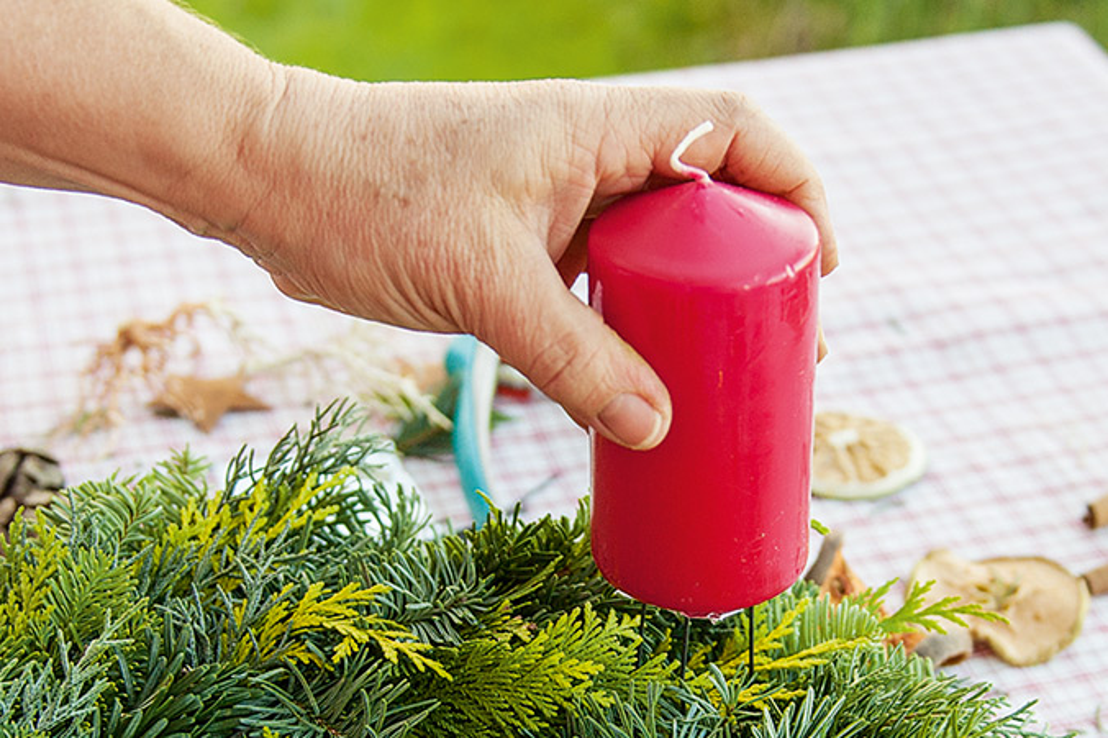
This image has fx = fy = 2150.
Which is farther away in this picture, the dried orange slice at (x=862, y=456) or the red pillar candle? Answer: The dried orange slice.
From where this photo was taken, how far away is the wooden star ornament? Answer: 85.7 cm.
How long is it, the wooden star ornament? Answer: 4.6 cm.
8.6 cm of clearance, enough for the red pillar candle? Answer: Yes.
Edge to edge, how wide is the dried orange slice at (x=862, y=456)? Answer: 4.3 cm.
What is the maximum extent of the red pillar candle? Answer: 11.1 cm.
